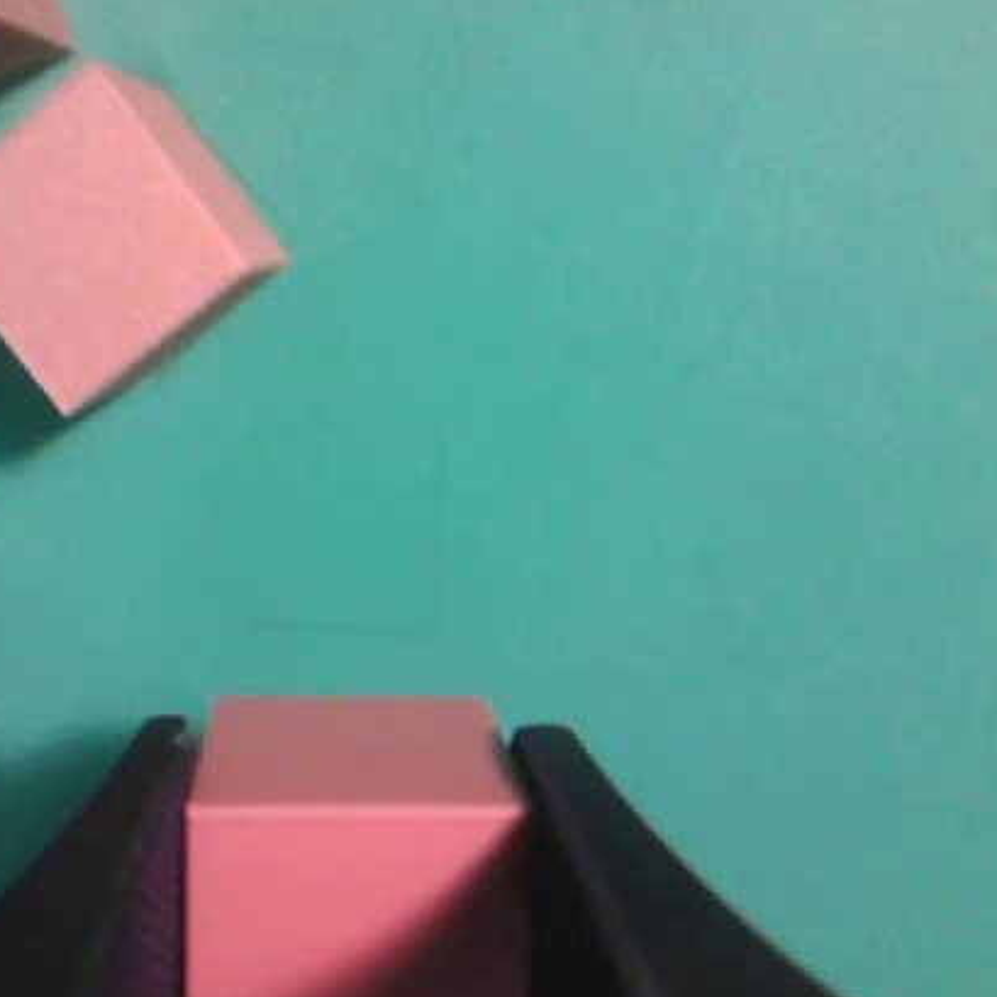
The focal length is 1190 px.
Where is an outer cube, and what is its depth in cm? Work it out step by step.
Location: (359, 932)
Endpoints: (188, 892), (522, 892)
Span in pixels = 522 − 188 = 334 px
True span ≈ 2.9 cm
Distance from the camera = focal length × true span / span in pixels = 1190 × 2.9 / 334 = 10.3 cm
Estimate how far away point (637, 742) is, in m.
0.18
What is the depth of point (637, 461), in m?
0.17
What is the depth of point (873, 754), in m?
0.17
